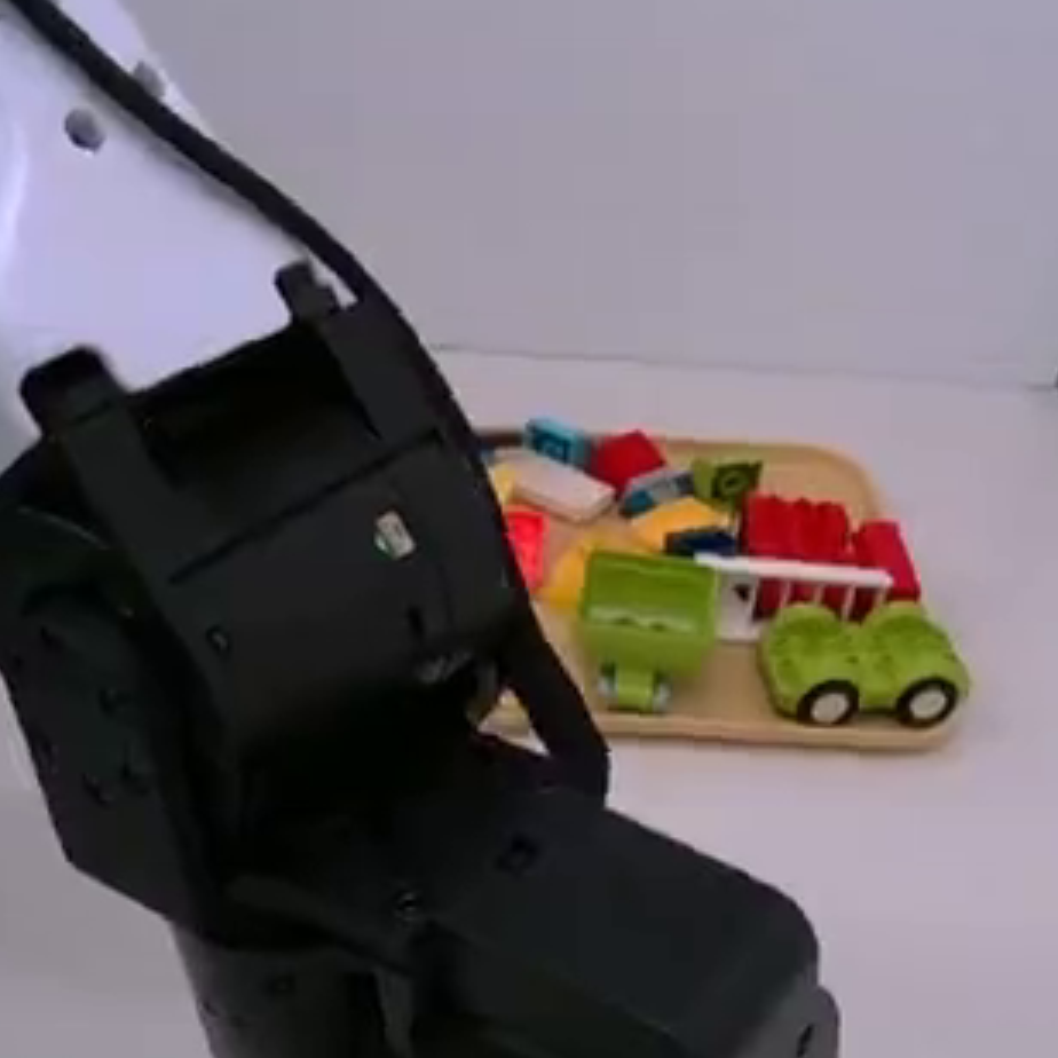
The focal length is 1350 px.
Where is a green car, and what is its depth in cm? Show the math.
Position in the image: (891, 664)
Edges: (760, 666), (963, 666)
Size in pixels = 963 − 760 = 203 px
Actual size ≈ 9.4 cm
Depth = focal length × actual size ÷ size in pixels = 1350 × 9.4 ÷ 203 = 62.5 cm
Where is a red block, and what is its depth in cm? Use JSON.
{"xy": [623, 455], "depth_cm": 76.9}
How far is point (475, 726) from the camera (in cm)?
23.6
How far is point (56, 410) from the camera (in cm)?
18.7
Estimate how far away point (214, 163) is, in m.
0.208
